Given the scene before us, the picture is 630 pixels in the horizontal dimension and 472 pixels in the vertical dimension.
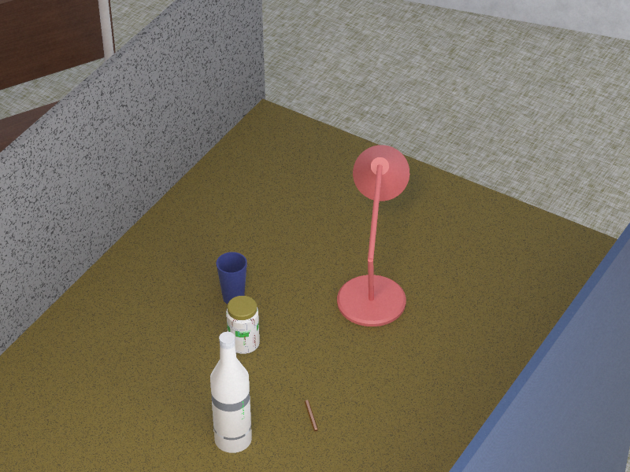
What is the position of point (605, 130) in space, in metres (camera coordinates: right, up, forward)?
(0.914, 0.330, 5.512)

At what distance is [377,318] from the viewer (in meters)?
3.797

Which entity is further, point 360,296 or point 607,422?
point 607,422

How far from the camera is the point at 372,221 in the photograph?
373.2 centimetres

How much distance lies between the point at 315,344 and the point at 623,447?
1.013 m

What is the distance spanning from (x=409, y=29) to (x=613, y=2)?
680 millimetres

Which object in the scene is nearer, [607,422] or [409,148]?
[607,422]

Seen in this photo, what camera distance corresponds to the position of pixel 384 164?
382.3 centimetres

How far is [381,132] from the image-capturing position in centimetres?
551.4

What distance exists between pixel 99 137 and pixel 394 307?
0.736m

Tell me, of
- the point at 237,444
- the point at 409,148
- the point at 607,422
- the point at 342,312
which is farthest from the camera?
the point at 409,148

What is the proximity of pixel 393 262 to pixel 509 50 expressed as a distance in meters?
2.037

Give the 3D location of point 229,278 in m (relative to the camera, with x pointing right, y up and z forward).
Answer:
(-0.184, -0.093, 3.786)

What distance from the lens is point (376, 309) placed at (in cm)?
381.8

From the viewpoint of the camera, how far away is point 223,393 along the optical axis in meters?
3.431

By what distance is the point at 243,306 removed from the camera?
3.687 metres

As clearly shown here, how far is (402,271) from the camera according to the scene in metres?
3.927

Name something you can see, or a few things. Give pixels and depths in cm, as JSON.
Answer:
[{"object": "cup", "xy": [231, 274], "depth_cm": 377.6}]
